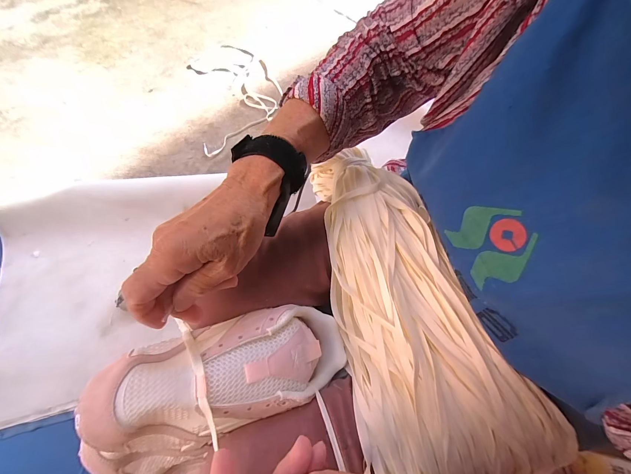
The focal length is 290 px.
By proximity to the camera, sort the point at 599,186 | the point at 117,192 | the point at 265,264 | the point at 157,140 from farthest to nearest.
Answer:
the point at 157,140 → the point at 117,192 → the point at 265,264 → the point at 599,186

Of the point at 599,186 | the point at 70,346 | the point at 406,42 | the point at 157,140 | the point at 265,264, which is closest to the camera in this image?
the point at 599,186

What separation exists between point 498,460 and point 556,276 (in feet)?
0.566

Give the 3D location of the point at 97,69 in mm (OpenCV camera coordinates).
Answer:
(-812, -625, 1064)

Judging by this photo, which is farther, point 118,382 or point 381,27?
point 381,27

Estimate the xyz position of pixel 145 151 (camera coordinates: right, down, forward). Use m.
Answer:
(-0.535, -0.268, 0.898)

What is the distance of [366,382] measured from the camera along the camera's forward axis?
10.89 inches

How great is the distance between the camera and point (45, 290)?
26.54 inches

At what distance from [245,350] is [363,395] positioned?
0.121 meters

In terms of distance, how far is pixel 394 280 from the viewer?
289 millimetres

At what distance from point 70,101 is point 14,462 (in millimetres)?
1058

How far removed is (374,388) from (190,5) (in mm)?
1808

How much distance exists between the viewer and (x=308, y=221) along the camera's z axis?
34.4cm

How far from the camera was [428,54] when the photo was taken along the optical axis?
0.797 ft

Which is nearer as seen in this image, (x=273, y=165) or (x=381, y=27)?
(x=273, y=165)

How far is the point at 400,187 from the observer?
12.80 inches

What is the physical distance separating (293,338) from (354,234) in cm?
12.4

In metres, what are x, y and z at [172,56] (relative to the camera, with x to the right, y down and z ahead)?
(-0.574, -0.721, 1.142)

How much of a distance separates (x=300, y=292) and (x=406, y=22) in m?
0.266

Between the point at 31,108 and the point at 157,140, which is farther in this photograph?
the point at 31,108

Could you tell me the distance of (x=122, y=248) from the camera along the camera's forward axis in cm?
73.0

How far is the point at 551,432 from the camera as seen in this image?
0.840 feet

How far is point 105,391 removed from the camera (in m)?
0.213
